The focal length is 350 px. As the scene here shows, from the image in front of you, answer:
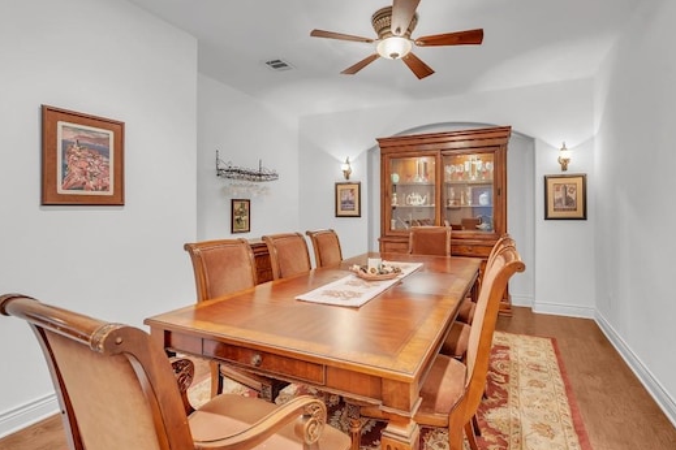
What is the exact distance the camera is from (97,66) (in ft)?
8.00

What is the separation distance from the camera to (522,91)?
4007 mm

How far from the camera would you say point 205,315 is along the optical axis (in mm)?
1583

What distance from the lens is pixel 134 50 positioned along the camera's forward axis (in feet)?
8.73

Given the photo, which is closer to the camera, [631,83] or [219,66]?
[631,83]

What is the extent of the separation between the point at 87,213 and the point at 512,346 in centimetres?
343

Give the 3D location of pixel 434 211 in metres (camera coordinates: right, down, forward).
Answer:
(1.25, -0.18, 4.48)

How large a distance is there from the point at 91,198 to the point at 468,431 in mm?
2633

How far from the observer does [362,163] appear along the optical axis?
509 cm

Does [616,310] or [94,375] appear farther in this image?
[616,310]

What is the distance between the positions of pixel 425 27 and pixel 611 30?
1.55 m

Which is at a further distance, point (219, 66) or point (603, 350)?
point (219, 66)

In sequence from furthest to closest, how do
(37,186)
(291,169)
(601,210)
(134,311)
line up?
(291,169) → (601,210) → (134,311) → (37,186)

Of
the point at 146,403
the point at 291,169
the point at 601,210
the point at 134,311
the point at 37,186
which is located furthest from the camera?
the point at 291,169

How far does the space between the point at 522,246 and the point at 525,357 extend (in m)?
1.95

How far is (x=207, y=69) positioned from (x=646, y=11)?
381cm

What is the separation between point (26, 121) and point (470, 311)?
304 centimetres

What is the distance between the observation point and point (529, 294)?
435cm

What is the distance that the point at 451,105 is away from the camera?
174 inches

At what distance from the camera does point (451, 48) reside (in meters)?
3.13

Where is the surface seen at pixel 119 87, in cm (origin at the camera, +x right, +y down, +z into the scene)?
(-154, -98, 258)

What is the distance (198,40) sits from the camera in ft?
10.3

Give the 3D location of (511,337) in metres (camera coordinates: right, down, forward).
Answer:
(1.64, 1.05, 3.27)
